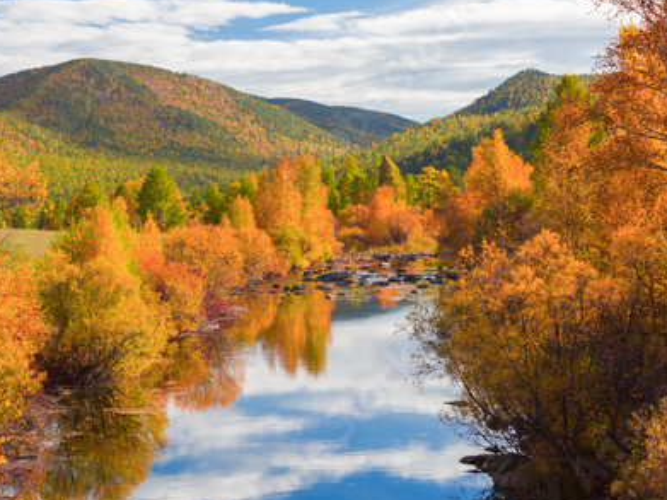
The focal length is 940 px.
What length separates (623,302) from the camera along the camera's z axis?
35934 mm

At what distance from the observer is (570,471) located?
39.2 m

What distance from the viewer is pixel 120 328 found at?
6209cm

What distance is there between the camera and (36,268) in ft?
200

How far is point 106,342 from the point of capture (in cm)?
6238

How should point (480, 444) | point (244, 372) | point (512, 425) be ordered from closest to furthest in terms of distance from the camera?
point (512, 425) < point (480, 444) < point (244, 372)

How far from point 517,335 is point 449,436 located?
56.4ft

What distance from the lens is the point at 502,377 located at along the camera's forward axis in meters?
37.6

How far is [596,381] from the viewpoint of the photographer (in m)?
36.5

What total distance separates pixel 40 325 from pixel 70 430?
35.6 ft

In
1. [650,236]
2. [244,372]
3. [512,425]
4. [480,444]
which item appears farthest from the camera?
[244,372]

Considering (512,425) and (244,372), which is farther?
(244,372)

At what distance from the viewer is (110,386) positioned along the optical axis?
212ft

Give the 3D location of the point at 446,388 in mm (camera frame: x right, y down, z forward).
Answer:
(7072, 8931, 65588)

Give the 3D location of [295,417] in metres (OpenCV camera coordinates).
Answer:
(-2.43, 9.68, 56.95)

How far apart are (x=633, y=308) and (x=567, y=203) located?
32867 millimetres

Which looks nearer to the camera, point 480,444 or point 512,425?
point 512,425

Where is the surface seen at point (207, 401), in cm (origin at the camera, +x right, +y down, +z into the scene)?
(-831, 971, 6169)

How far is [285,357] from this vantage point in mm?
77235

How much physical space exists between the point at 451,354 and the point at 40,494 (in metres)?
19.1

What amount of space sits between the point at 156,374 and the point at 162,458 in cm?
2233

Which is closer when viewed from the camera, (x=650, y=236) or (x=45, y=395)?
(x=650, y=236)

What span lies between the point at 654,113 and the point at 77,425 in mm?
35315
